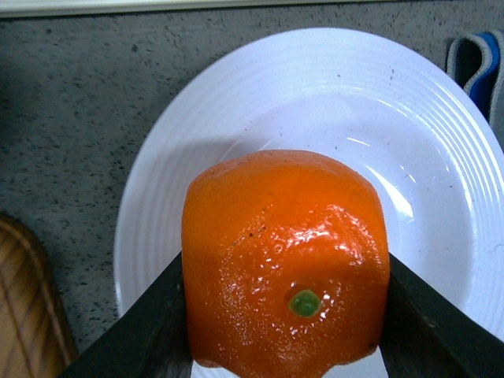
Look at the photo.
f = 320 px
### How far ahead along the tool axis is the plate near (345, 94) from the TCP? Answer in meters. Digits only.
0.09

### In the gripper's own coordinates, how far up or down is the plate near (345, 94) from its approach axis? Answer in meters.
up: 0.03

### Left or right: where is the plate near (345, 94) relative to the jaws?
right

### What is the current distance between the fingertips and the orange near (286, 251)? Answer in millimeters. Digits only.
30

